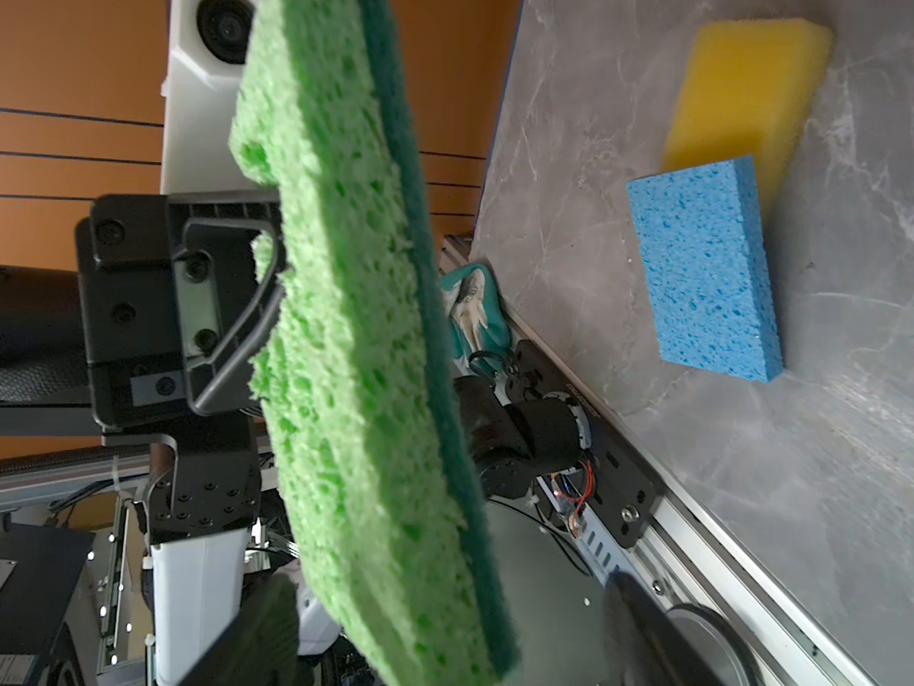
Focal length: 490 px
Q: Am I right that the blue sponge at (x=696, y=212) is wider than 30 millimeters?
A: Yes
Q: Need the blue sponge at (x=696, y=212)'s length.
A: Around 119 millimeters
Q: Figure out whether the green sponge at (x=384, y=499) or the yellow sponge at (x=754, y=72) is nearer the camera.
A: The green sponge
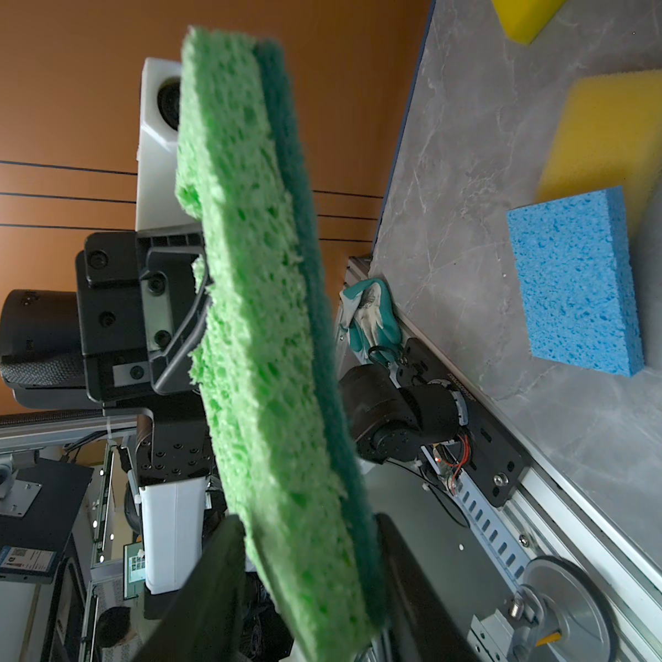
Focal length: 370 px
Q: Figure out whether the blue sponge at (x=569, y=233) or the green sponge at (x=264, y=375) is nearer the camera.
A: The green sponge
